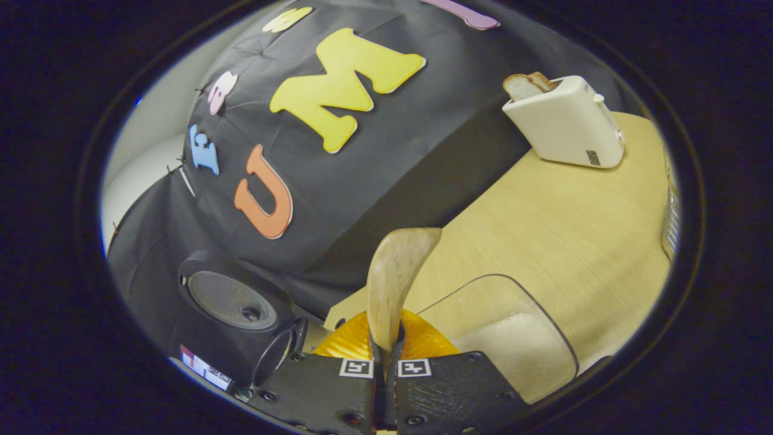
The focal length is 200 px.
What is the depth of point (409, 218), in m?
0.57
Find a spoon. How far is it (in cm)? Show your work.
Location: (395, 272)
Edge pixels: (368, 270), (410, 288)
Size in pixels = √((410 - 368)² + (288 - 270)²) = 46 px
Actual size ≈ 2.2 cm
Depth = focal length · actual size / size in pixels = 200 · 2.2 / 46 = 9.6 cm
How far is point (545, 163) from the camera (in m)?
0.32
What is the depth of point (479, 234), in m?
0.38
